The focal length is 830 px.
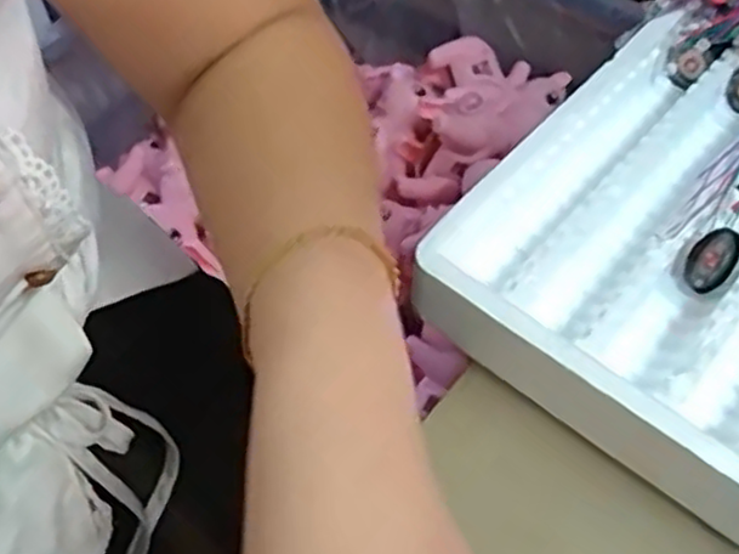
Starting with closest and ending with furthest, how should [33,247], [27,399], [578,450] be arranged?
[33,247] → [27,399] → [578,450]

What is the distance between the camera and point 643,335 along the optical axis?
1.081 feet

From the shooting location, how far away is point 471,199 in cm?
33.5

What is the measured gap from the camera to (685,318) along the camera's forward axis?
33.4cm

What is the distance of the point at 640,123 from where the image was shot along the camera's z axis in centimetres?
39.8

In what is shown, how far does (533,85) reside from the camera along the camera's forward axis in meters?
1.000

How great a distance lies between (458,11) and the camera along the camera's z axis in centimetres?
108.2

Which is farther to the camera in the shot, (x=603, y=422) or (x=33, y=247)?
(x=603, y=422)

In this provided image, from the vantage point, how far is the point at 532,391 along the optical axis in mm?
315

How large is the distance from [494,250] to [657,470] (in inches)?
4.33

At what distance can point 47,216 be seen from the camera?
0.227 metres

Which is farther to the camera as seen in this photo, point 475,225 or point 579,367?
point 475,225

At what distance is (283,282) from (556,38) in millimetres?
886

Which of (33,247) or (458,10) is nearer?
(33,247)

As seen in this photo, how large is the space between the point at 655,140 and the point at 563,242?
3.11 inches

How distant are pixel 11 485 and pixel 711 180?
303 millimetres

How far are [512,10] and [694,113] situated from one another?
27.33 inches

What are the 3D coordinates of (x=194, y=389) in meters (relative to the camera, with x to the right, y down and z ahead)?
(-0.088, 0.057, 0.417)

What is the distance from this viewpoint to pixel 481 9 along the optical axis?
1053 millimetres

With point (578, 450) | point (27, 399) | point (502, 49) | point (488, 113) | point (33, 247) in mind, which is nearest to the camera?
point (33, 247)

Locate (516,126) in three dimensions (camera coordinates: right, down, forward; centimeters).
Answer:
(16.8, -17.1, 94.4)

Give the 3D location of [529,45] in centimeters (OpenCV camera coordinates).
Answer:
(20.1, -29.1, 103.9)

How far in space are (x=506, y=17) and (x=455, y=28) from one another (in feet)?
0.290
